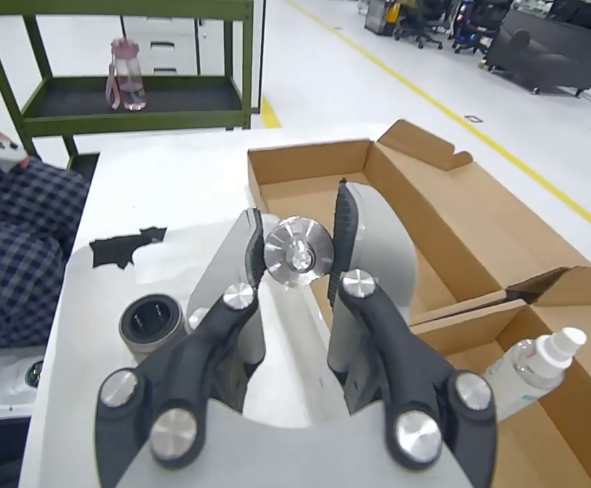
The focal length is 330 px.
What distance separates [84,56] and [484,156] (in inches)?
115.76

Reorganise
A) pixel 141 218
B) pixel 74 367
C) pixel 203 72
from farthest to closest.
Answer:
pixel 203 72 → pixel 141 218 → pixel 74 367

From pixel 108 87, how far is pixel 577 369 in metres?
1.28

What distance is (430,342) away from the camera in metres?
0.32

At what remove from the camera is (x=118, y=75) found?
0.99m

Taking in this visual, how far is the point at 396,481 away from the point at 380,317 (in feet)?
0.11

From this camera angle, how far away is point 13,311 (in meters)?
0.51

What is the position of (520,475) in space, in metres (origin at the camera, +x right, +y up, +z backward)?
(0.197, -0.205, -0.282)

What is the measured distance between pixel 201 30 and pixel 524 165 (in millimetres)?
2085

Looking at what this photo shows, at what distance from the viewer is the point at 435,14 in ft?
12.13

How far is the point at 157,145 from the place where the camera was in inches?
23.52

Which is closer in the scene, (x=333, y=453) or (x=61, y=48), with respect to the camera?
(x=333, y=453)

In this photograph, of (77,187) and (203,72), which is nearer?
(77,187)

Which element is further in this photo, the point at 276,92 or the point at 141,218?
the point at 276,92

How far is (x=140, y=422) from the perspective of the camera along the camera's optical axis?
0.230 ft

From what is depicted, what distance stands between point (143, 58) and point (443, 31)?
13.954 feet

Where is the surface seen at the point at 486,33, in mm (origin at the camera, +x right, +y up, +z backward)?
(2436, 2695, -3743)

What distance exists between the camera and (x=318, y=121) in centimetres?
201.1

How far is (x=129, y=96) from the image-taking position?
101.5 centimetres

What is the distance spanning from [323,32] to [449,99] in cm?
201.6

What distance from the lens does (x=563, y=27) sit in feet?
8.53

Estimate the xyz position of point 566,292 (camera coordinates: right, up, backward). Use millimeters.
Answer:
(293, -55, -337)

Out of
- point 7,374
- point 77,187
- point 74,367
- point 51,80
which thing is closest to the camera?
point 74,367
